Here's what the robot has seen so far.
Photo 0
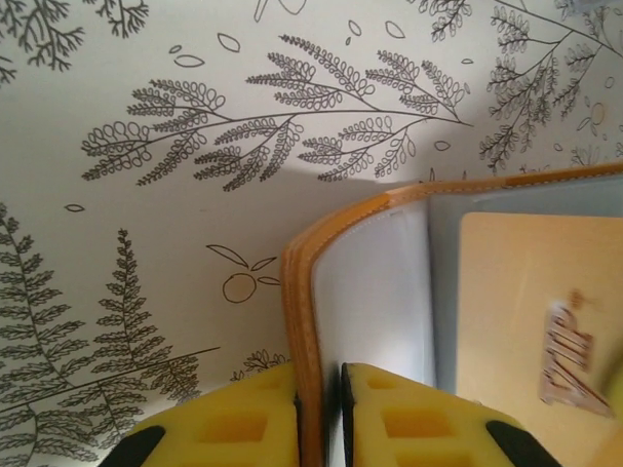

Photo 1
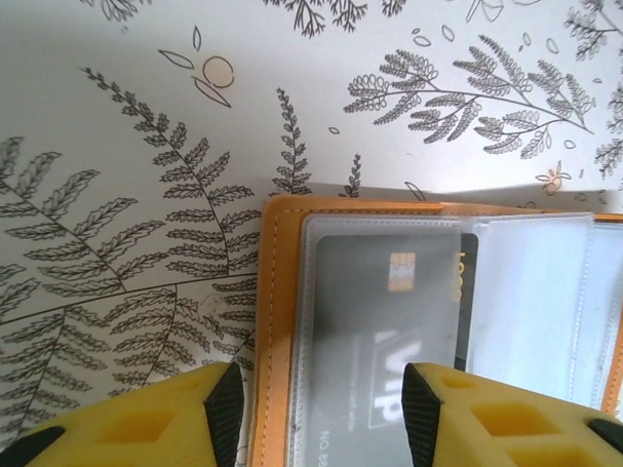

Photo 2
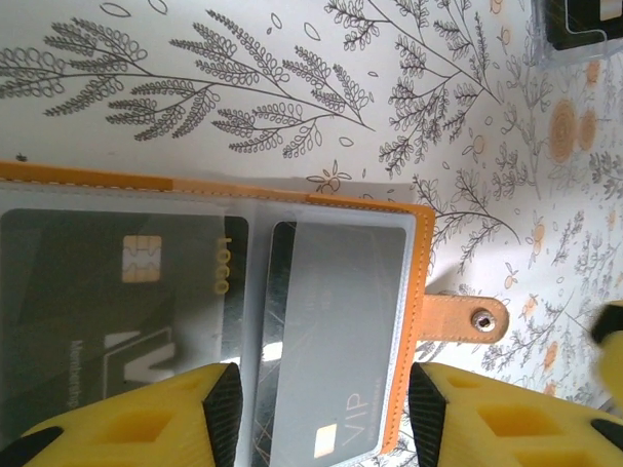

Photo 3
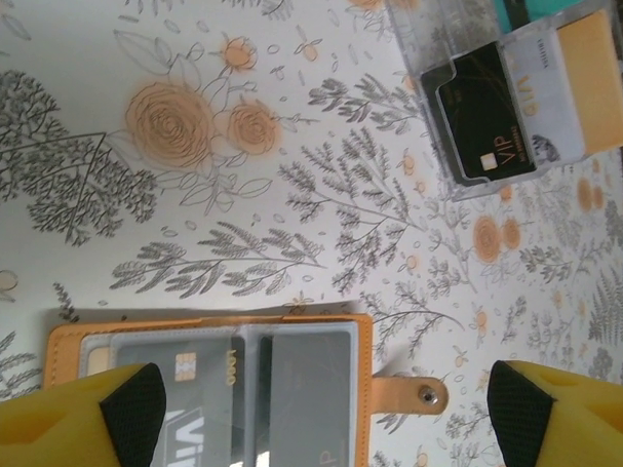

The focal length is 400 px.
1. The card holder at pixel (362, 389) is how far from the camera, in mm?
224
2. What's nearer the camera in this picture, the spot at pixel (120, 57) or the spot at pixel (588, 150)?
spot at pixel (120, 57)
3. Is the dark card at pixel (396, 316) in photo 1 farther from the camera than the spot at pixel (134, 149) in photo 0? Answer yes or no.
yes
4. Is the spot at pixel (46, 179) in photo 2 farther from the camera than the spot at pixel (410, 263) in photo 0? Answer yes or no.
no
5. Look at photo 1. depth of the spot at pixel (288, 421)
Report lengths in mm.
110
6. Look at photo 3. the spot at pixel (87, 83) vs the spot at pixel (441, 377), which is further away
spot at pixel (441, 377)
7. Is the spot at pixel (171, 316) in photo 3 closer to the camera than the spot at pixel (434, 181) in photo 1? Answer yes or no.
no
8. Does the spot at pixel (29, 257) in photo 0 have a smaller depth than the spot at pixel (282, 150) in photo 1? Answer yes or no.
yes
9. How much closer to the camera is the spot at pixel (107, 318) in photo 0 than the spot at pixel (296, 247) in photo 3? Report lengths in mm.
131
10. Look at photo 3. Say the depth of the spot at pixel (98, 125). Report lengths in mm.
167
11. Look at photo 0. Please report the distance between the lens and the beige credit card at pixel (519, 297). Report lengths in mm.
100
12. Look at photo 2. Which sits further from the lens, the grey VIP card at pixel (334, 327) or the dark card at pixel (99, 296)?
grey VIP card
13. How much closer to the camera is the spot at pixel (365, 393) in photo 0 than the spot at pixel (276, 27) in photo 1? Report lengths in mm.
27
